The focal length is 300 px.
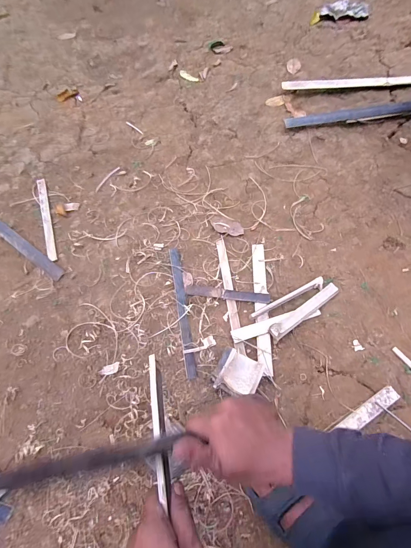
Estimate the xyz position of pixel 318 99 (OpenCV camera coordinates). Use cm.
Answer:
(43.2, -66.1, 113.3)

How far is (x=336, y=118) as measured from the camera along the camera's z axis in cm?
101.9

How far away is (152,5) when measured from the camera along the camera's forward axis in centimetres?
169.0

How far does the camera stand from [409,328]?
2.228 ft

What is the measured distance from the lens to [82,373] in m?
0.674

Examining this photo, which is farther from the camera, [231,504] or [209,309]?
[209,309]

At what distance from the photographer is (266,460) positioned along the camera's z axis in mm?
309

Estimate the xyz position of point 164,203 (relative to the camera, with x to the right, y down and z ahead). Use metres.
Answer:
(-0.128, -0.218, 0.941)

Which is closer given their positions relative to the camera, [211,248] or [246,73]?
[211,248]

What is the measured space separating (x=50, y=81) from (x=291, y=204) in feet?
4.177

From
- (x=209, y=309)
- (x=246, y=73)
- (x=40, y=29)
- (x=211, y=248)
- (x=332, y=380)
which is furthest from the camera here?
(x=40, y=29)

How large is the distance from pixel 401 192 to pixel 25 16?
2222mm

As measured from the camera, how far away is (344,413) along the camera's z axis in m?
0.600

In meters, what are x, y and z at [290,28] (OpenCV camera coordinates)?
(0.417, -1.190, 1.456)

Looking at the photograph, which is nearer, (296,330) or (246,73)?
(296,330)

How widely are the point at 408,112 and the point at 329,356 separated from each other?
0.940m

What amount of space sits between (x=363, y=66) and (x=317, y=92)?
10.67 inches

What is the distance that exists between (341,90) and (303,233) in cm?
67.3

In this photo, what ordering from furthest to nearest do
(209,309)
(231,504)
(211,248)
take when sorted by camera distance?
(211,248) → (209,309) → (231,504)

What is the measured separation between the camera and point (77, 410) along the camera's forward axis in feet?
2.078

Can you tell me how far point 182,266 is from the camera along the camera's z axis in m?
0.821

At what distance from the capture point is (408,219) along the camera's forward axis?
834 millimetres

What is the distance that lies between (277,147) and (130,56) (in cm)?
97.9
